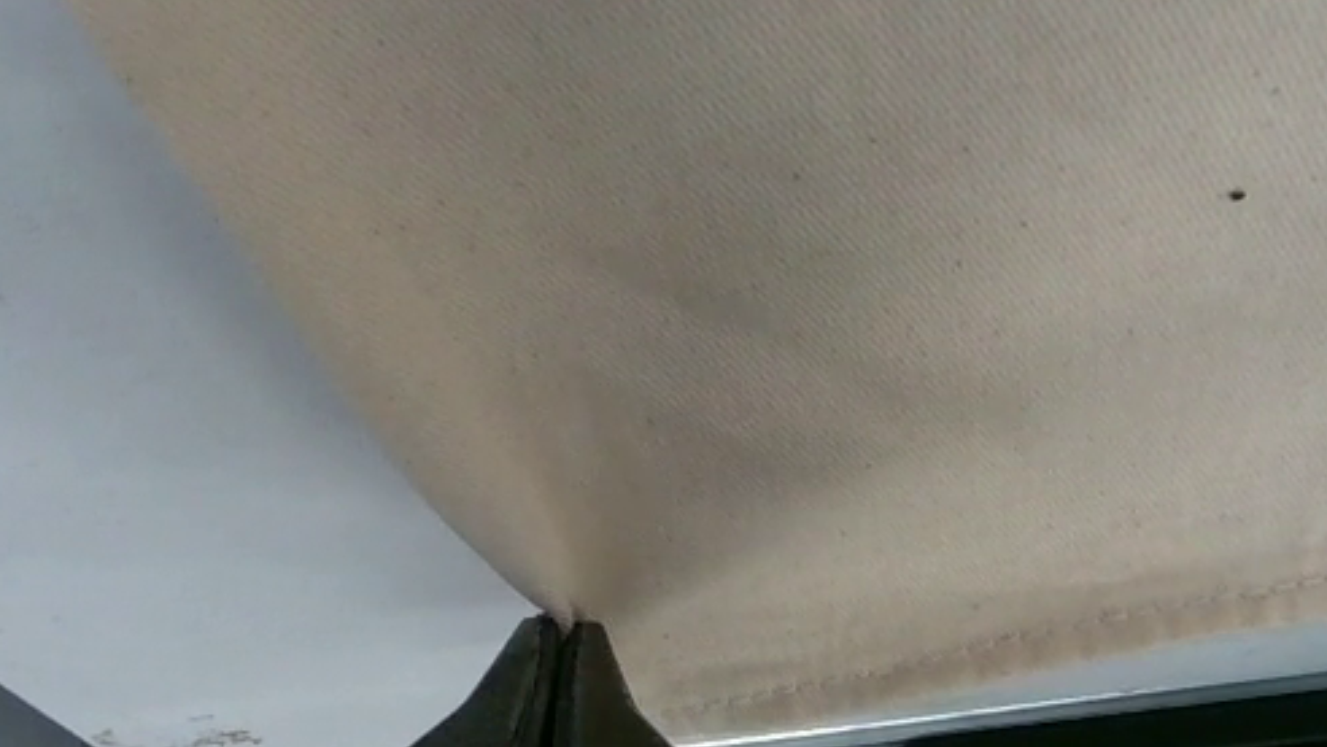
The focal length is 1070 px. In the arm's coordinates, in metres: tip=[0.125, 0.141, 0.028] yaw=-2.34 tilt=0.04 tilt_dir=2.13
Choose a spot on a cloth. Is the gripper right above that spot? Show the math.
Cloth: pixel (891, 281)
Where the gripper would land: (576, 544)
Offset right in the image ≈ 0.037 m
Offset up in the image ≈ 0.050 m
Image right, in the arm's axes = (cos(yaw), sin(yaw)) = (cos(-2.34), sin(-2.34)) = (-0.696, -0.718)
Image up, in the arm's axes = (-sin(yaw), cos(yaw)) = (0.718, -0.696)
Move = offset right * image right + offset up * image up = 0.037 * (-0.696, -0.718) + 0.050 * (0.718, -0.696) = (0.010, -0.061) m
New position = tip + move = (0.125, 0.141) + (0.010, -0.061) = (0.135, 0.080) m
Length of the move = sqrt(0.010^2 + (-0.061)^2) = 0.062 m
Lined up (within 0.02 m)? 0.062 >= 0.02, so no
